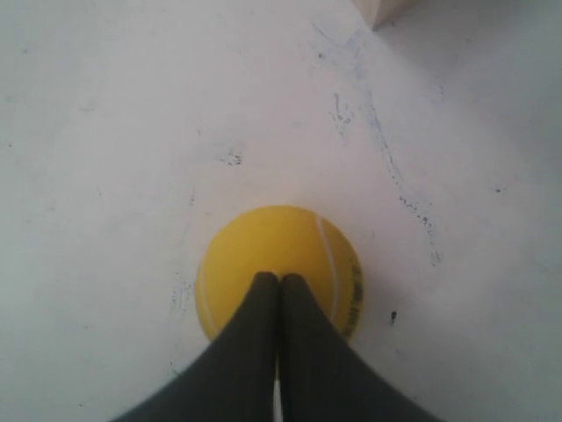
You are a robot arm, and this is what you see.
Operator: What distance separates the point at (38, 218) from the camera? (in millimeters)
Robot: roughly 196 mm
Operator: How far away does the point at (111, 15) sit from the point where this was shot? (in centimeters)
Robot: roughly 19.1 cm
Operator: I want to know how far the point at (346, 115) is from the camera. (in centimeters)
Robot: roughly 18.1 cm
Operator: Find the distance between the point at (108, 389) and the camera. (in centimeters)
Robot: roughly 19.4 cm
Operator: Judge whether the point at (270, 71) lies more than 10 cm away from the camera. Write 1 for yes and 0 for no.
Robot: 1
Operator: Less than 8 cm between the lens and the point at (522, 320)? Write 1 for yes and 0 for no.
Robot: 0
